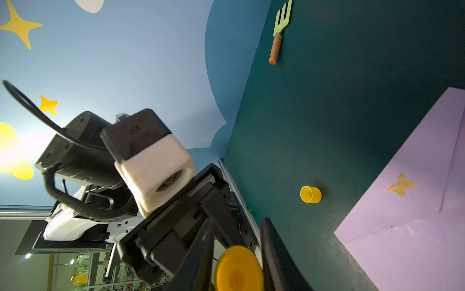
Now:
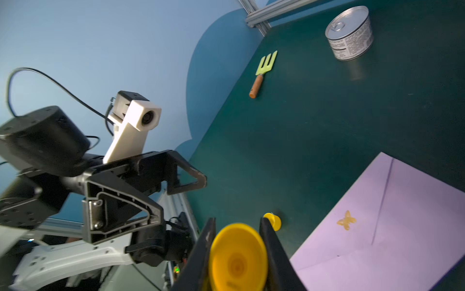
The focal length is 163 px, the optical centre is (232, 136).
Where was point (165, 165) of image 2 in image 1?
moved
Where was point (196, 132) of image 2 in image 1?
[228, 115]
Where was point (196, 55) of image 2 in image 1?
[208, 40]
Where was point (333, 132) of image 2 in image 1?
[374, 77]
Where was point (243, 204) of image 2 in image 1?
[281, 179]
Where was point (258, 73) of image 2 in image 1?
[275, 33]
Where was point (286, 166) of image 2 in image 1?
[320, 132]
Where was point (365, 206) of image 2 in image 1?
[427, 165]
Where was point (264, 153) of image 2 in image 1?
[295, 123]
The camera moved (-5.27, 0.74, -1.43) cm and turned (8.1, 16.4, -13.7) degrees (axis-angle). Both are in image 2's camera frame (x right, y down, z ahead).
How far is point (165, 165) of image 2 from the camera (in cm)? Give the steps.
Same point in image 1: it moved, so can't triangulate
Depth by eye ≈ 25.5 cm
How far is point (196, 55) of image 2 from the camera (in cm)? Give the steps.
Same point in image 1: (208, 40)
Lens distortion: small, but non-square pixels can throw off triangulation
Depth by eye ≈ 59.7 cm
